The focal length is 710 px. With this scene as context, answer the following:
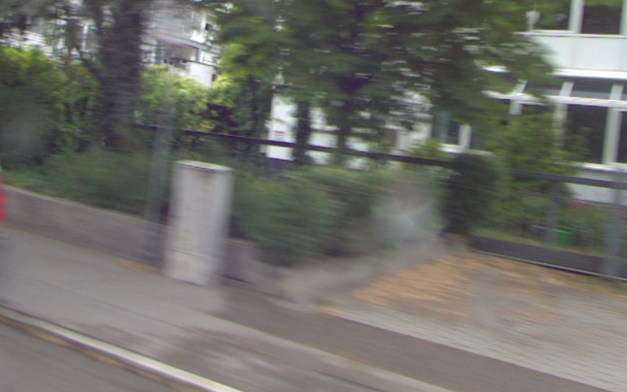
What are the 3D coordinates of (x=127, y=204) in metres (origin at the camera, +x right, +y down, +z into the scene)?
(-2.05, 0.10, 7.73)

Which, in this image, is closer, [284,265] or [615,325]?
[284,265]

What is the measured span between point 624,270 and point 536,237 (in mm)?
2648

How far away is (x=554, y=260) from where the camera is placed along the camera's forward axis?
37.4ft

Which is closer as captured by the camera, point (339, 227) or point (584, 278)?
point (339, 227)

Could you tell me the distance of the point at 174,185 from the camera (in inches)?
282

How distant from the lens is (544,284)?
988 cm

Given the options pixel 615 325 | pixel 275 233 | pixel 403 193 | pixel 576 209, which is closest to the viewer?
pixel 275 233

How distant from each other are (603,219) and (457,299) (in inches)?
229

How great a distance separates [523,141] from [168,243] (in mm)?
9639

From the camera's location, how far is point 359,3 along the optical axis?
34.7 feet

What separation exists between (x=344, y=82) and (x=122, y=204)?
14.1ft

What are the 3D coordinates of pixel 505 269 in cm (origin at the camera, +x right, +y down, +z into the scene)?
(268, 98, 1050)

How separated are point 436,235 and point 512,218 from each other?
126 inches

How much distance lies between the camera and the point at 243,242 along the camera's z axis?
22.6 feet

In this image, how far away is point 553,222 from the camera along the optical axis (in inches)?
451

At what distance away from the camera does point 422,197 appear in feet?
30.7

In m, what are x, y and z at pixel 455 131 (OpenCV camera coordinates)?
(3.74, -1.69, 19.49)

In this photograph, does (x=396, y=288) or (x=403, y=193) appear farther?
(x=403, y=193)

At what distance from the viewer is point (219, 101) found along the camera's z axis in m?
24.2

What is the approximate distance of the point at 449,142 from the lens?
18.7 metres

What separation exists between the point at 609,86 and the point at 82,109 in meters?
13.3

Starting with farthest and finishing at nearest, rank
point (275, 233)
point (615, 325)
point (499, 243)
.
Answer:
1. point (499, 243)
2. point (615, 325)
3. point (275, 233)
